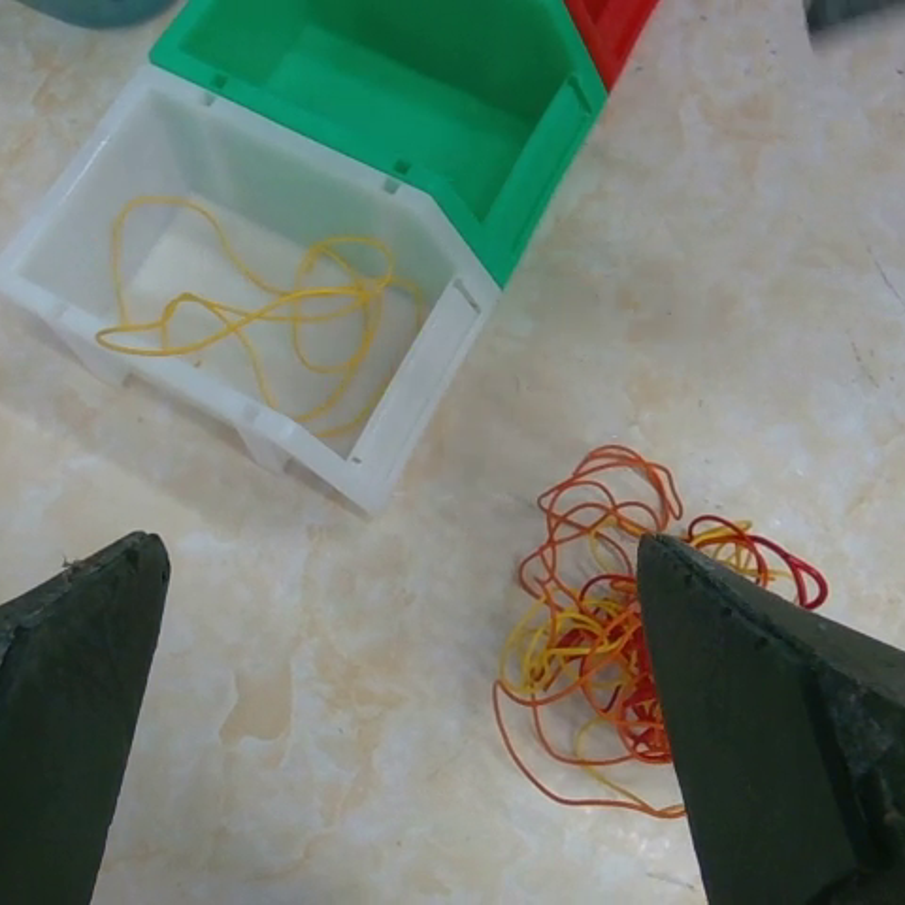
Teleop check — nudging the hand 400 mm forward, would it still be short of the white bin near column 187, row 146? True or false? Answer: False
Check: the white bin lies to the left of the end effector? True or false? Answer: True
